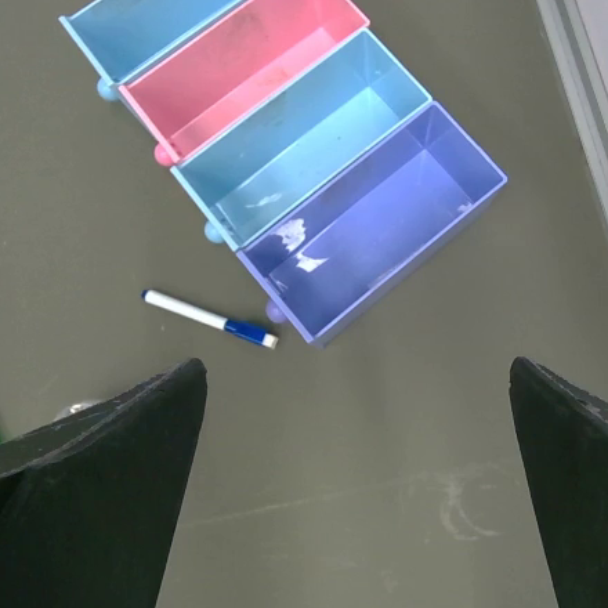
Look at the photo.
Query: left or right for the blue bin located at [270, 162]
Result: Left.
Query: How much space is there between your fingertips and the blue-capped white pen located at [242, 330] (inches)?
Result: Estimated at 10.5 inches.
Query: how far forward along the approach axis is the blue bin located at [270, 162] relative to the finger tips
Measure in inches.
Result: 11.0 inches more.
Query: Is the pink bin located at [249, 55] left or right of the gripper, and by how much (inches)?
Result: Estimate: 3.6 inches left.
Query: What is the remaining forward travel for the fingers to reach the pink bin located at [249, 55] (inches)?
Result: Around 13.5 inches to go.
